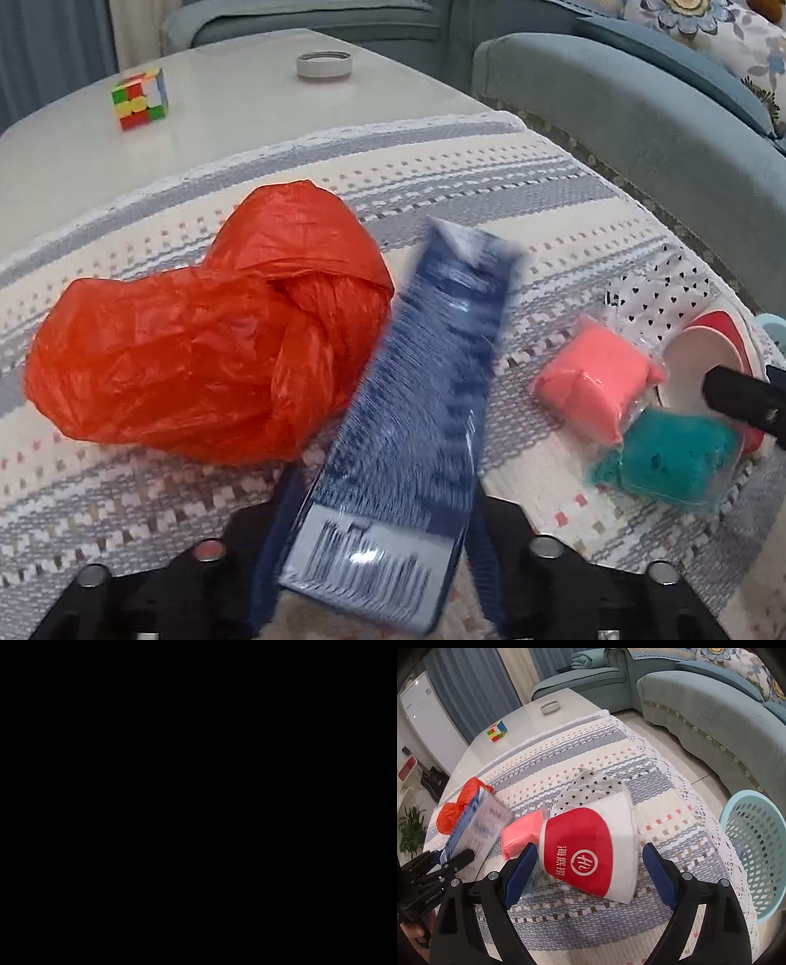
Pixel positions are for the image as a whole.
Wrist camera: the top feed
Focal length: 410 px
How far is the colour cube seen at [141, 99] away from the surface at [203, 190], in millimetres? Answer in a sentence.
The surface at [203, 190] lies at a distance from the colour cube seen at [141, 99] of about 229 mm.
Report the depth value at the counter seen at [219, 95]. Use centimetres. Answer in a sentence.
Along the camera's viewing axis, the counter seen at [219, 95] is 41.0 cm out.
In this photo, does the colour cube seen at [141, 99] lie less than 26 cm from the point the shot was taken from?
No
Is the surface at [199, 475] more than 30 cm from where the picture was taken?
No
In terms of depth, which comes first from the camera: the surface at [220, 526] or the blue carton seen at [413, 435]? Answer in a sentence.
Measured from the camera, the closer of the surface at [220, 526] and the blue carton seen at [413, 435] is the blue carton seen at [413, 435].
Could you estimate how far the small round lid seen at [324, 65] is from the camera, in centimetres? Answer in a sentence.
In this image, the depth of the small round lid seen at [324, 65] is roughly 42.5 cm.
